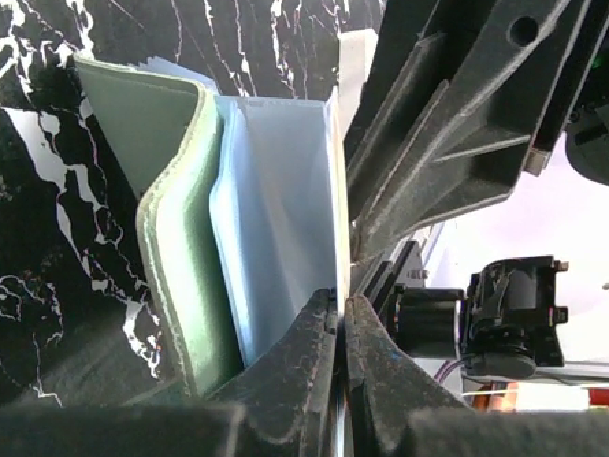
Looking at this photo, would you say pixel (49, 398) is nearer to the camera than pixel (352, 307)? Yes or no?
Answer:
No
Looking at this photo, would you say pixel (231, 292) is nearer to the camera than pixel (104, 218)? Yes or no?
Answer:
Yes
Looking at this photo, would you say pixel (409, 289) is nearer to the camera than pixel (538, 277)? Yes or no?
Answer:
No
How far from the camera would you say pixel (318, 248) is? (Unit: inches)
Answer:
Around 5.4 inches.
